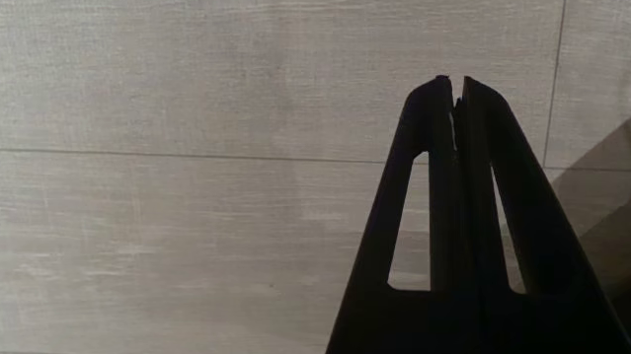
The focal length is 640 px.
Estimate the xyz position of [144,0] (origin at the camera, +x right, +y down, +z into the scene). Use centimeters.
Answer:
(-11.3, -12.0, 44.1)

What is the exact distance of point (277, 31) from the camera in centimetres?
43.7

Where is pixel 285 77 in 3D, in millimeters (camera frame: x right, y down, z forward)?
(-19, -70, 452)

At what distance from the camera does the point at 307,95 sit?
0.456 m

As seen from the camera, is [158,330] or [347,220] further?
[158,330]

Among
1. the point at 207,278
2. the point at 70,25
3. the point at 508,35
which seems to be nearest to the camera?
the point at 508,35

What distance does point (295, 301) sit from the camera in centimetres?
54.3

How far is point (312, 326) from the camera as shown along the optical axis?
1.813ft

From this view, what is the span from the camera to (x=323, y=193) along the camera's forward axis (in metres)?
0.491

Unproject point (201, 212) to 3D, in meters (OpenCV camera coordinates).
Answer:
(-0.085, 0.026, 0.515)

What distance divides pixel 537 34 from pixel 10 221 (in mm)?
430

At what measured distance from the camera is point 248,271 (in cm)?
53.5

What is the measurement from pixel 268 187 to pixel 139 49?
0.135 m

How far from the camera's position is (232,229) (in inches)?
20.38

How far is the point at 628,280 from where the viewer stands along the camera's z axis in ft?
1.615

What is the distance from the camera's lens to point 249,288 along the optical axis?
1.780ft

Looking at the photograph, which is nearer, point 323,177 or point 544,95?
point 544,95

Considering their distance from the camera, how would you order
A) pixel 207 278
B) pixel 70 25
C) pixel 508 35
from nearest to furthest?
1. pixel 508 35
2. pixel 70 25
3. pixel 207 278

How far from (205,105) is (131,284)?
0.179 m

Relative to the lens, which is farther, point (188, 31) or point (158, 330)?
point (158, 330)

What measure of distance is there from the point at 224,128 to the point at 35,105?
13.9cm

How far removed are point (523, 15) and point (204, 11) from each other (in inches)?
8.42

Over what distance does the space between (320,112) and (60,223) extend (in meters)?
0.232
